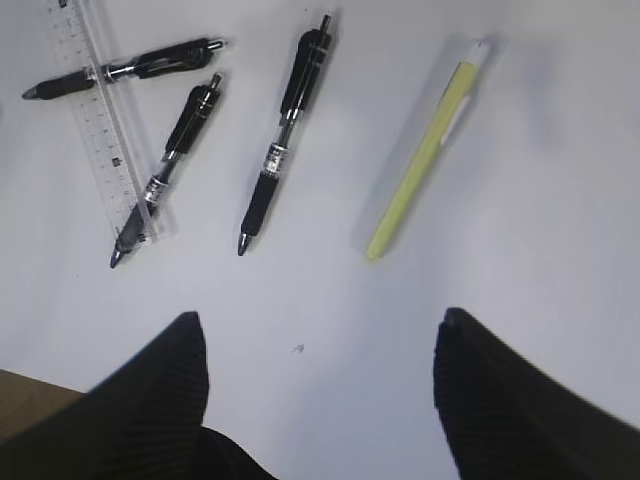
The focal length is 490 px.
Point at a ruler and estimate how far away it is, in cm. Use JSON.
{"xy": [96, 115], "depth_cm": 32.2}
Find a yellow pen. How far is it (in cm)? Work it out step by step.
Pixel: (454, 100)
Opposite edges: (375, 258), (483, 43)
Size in the image = √((483 - 375)² + (258 - 43)²) = 241 px
Actual size ≈ 12.4 cm
Distance from the camera = focal length · actual size / size in the image = 490 · 12.4 / 241 = 25.2 cm
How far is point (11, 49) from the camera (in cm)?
33.4
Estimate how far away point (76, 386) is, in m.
0.37
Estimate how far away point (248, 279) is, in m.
0.31
